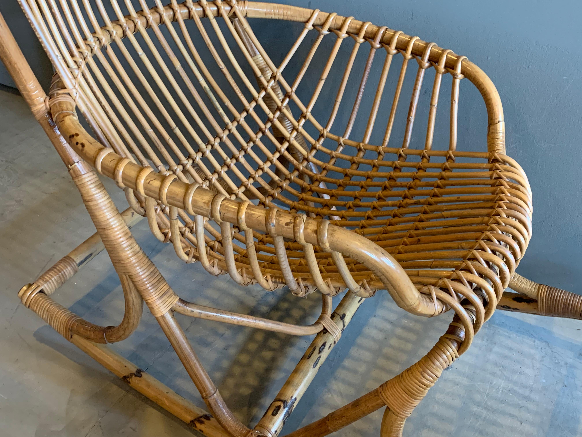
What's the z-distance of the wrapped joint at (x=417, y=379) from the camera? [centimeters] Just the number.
88.8
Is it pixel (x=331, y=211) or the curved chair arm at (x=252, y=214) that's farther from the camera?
pixel (x=331, y=211)
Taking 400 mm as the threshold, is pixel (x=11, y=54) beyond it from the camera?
yes
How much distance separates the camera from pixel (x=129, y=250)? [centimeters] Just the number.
100.3
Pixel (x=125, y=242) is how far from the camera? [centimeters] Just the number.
99.6
